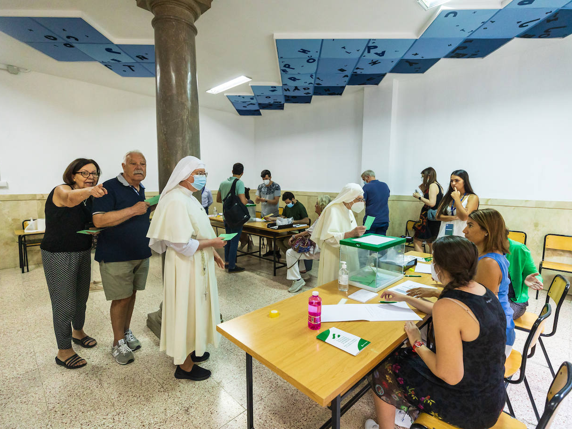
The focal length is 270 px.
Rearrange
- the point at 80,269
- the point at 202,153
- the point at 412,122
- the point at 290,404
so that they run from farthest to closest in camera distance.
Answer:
the point at 202,153, the point at 412,122, the point at 80,269, the point at 290,404

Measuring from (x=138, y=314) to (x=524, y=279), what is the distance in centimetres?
399

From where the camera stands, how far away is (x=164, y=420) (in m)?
1.90

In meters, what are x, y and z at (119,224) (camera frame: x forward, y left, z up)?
(2.31, 1.37, -0.08)

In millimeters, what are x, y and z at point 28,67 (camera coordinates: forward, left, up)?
(5097, 4637, 2653)

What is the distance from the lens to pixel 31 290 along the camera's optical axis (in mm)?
4156

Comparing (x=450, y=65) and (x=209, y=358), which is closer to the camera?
(x=209, y=358)

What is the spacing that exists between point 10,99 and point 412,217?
7775 mm

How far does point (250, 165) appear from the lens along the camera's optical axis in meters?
8.89

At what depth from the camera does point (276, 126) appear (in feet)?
27.0

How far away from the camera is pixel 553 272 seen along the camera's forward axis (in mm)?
4091

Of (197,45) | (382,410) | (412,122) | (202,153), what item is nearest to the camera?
(382,410)

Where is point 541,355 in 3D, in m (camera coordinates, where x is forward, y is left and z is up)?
(2.54, -2.44, -1.34)

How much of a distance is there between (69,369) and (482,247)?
11.3 feet

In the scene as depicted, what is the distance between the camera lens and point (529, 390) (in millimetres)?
1820

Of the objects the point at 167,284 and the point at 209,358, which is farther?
the point at 209,358

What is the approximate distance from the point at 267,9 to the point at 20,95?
16.3 feet

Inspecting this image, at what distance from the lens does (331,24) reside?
3613mm

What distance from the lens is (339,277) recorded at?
2.10m

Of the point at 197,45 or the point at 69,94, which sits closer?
the point at 197,45

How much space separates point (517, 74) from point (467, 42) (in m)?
1.09

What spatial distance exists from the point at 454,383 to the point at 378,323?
47 cm

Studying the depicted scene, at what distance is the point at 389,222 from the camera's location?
5.70 m
